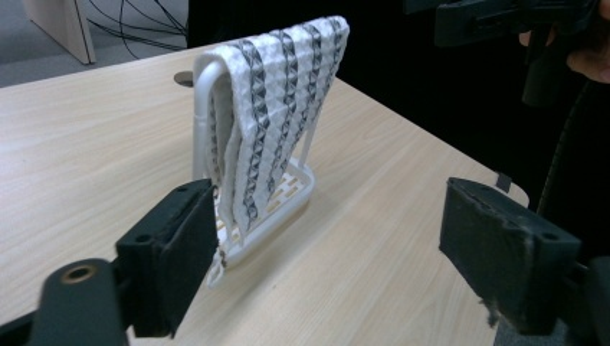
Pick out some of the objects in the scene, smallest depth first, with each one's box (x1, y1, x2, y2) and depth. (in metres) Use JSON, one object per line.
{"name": "white striped towel", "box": [194, 16, 350, 239], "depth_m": 0.194}
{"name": "white plastic towel rack", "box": [193, 61, 317, 287], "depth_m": 0.364}

